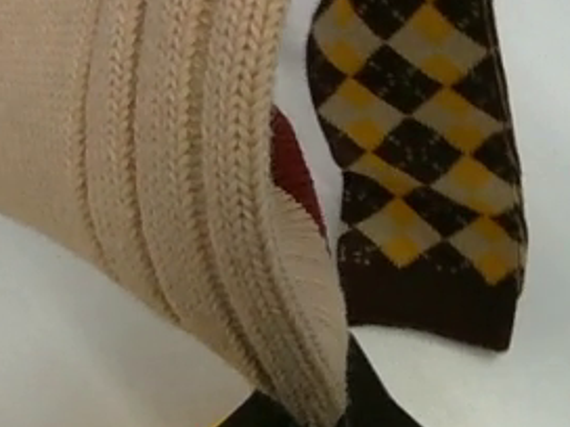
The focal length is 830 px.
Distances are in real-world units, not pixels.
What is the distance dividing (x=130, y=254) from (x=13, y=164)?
0.088 feet

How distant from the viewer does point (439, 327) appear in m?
0.31

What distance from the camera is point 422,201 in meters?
0.30

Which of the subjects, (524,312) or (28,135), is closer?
(28,135)

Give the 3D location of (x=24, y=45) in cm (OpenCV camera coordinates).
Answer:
(-3.3, -2.1, 10.6)

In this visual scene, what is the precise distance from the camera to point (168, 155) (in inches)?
3.39

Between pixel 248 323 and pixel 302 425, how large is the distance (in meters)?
0.02

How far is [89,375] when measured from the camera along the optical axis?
30.3 centimetres

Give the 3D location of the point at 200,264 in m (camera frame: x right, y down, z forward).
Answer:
(-0.009, 0.006, 0.088)

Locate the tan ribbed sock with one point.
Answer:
(130, 68)

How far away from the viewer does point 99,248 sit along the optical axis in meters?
0.10

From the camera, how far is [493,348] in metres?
0.31

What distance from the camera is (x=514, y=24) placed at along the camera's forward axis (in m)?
0.39

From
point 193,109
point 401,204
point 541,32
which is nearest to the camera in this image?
point 193,109

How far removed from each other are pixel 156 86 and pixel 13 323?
24.8cm

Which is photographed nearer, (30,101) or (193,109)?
(193,109)

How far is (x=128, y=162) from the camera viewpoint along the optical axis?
90 mm
